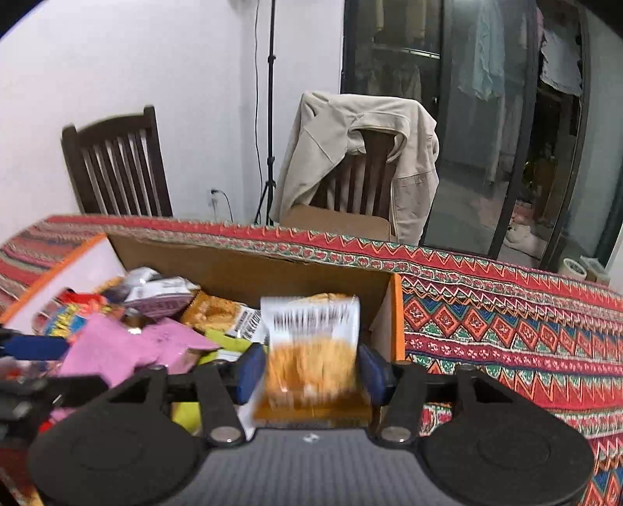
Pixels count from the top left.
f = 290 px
Query: So how far away from us is point (442,333) in this picture in mm? Just the number.
Result: 265
Query: point (115,317) further from lens than point (455,95)
Write 1 for yes and 0 for no.
Result: 0
Query: Measure how far point (353,368) and point (455,95) are from each other. Measure in mm. Just the number.
Result: 2212
Query: In this picture, how far from the camera is point (353,368) in mm? Just the number.
Result: 129
Query: How far from the camera would you say point (508,126) is in mm? Just the number.
Result: 1559
Query: What's the as-the-crow-flies distance from point (442,333) to point (508,126) in mm? Just the number.
Result: 2216
Query: Depth to point (252,297), please. Measure in mm. Just the number.
Result: 267
Query: Report the point-to-point distance between point (115,317) and point (252,297). Measure in mm. Just the number.
Result: 132
